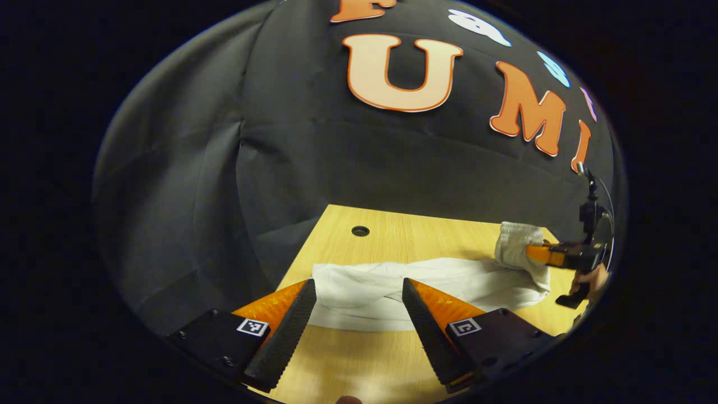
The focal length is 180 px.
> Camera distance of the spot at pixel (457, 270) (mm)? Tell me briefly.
About 388 millimeters.
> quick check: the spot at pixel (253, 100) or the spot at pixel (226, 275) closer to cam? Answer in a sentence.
It's the spot at pixel (253, 100).
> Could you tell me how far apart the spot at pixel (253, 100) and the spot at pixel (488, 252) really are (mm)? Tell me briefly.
About 896 millimeters.
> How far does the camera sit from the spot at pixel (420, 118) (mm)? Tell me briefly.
Approximately 407 millimeters.
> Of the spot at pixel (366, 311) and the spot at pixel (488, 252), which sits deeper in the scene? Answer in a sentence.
The spot at pixel (488, 252) is the more distant one.
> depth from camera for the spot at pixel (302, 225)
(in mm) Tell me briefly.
About 625 millimeters from the camera.
